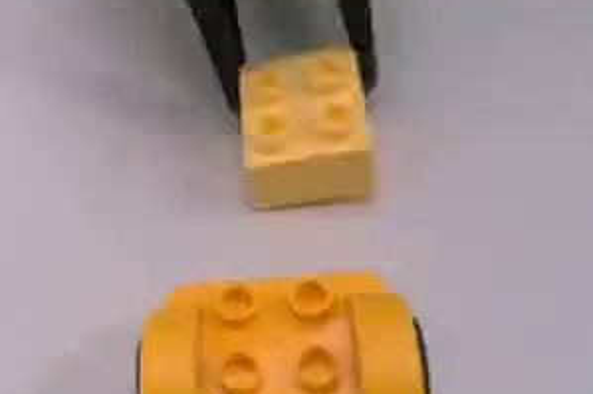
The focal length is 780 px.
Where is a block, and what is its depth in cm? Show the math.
Position in the image: (304, 119)
Edge pixels: (298, 56), (313, 202)
Size in the image = √((313 - 298)² + (202 - 56)²) = 147 px
Actual size ≈ 4.1 cm
Depth = focal length × actual size / size in the image = 780 × 4.1 / 147 = 21.8 cm
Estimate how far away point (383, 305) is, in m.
0.16
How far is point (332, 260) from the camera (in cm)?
20.1
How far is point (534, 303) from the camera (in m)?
0.19
